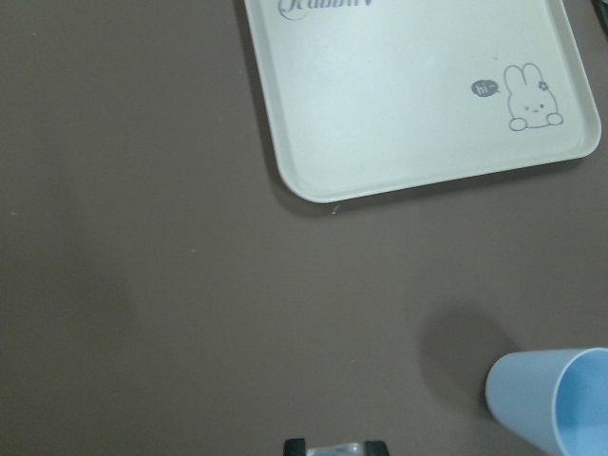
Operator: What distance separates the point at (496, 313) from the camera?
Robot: approx. 14.2 inches
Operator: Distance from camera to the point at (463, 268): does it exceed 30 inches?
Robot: no
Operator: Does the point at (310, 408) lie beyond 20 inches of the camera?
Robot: no
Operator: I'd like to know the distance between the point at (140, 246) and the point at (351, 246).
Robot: approx. 6.1 inches
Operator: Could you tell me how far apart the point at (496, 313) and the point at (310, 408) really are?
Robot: approx. 6.7 inches
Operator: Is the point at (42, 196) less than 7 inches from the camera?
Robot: no
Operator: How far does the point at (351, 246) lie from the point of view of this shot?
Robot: approx. 13.5 inches
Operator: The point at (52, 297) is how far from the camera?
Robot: approx. 11.4 inches
